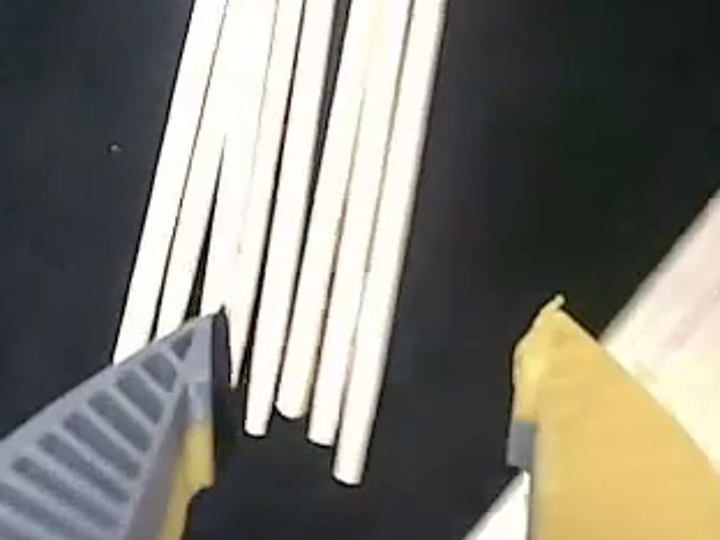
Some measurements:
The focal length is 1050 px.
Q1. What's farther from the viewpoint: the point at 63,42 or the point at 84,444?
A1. The point at 63,42

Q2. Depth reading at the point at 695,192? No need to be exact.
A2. About 20 centimeters

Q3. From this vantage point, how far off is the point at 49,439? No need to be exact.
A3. About 11 centimeters

